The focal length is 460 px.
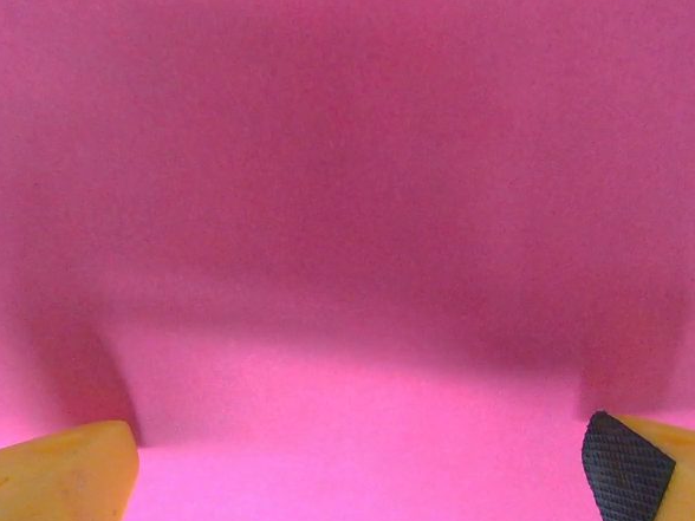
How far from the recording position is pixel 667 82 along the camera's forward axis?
7.4 centimetres

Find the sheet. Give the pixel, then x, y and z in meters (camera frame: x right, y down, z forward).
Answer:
(355, 216), at (0.001, -0.008, 0.081)

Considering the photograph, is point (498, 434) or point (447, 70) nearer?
point (447, 70)

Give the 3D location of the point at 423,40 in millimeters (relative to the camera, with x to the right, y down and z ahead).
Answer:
(12, -34, 71)

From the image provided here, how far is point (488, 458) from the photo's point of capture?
0.335ft

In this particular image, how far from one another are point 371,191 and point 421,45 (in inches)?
0.95

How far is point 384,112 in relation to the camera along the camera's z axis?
75 millimetres

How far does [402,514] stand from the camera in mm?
108

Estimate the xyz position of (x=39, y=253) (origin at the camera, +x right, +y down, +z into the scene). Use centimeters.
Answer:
(-5.4, -0.1, 8.2)

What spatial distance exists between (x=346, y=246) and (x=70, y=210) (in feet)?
0.156

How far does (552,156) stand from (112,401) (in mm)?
96

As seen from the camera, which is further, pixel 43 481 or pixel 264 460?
pixel 264 460

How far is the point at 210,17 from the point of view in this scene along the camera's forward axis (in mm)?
69

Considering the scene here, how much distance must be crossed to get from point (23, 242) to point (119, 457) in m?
0.044

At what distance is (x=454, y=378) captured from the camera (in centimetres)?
9.4

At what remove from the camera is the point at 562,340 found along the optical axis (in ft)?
0.300

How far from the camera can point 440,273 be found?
85 mm

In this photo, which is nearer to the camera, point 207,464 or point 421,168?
point 421,168
